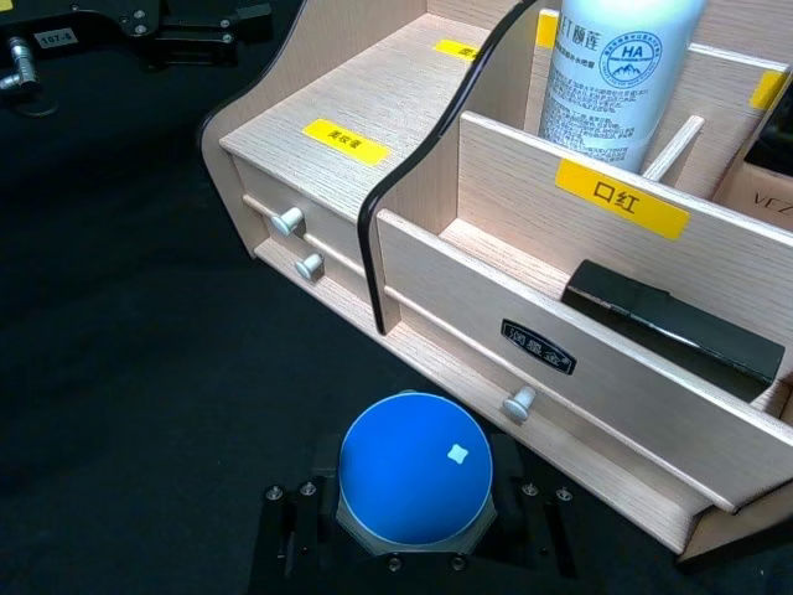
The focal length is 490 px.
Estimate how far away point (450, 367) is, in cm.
24.7
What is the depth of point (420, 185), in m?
0.211
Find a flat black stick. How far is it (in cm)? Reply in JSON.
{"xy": [675, 327], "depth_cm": 18.2}
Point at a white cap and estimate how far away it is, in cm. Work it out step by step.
Pixel: (618, 74)
Opposite edges: (556, 45), (675, 88)
Size in the image = √((675 − 556)² + (88 − 45)²) = 127 px
Actual size ≈ 4.4 cm
Depth = focal length × actual size ÷ size in the image = 490 × 4.4 ÷ 127 = 17.0 cm
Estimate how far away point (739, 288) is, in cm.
17.1
